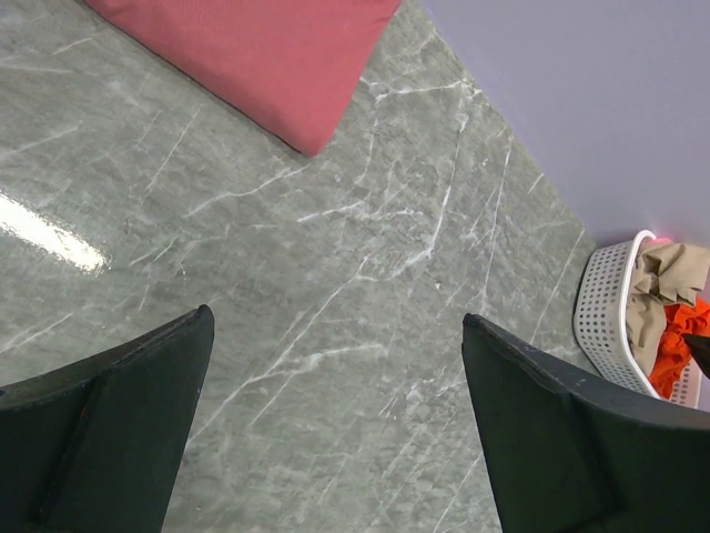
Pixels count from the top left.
Input: Give me the range from the camera to the surface at (80, 433). Use centimetres. Tell me briefly.
Output: About 8 centimeters from the camera.
Input: Which object, the surface at (291, 356) or the surface at (655, 131), has more distance to the camera? Tell me briefly.
Output: The farther one is the surface at (655, 131).
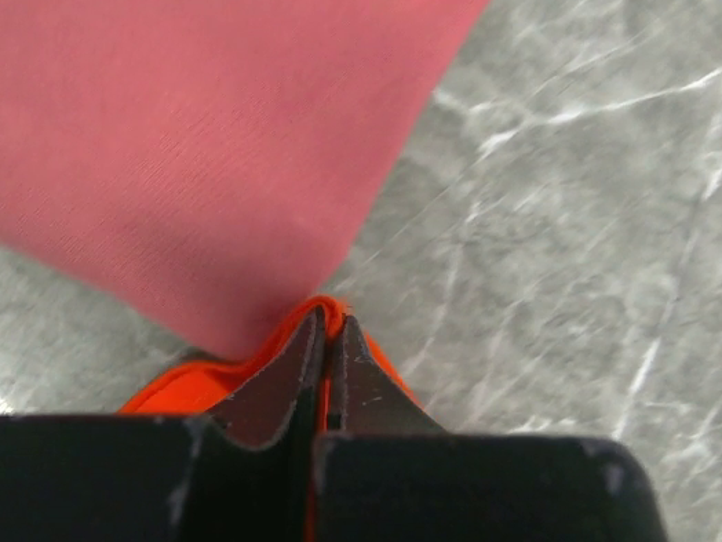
Input: Give me the range from the camera to the surface at (121, 539). Use centimetres. Tell me briefly.
Output: About 3 centimeters from the camera.
Input: Which object, the surface at (58, 301) or the surface at (700, 295), has more distance to the camera? Tell me briefly.
Output: The farther one is the surface at (700, 295).
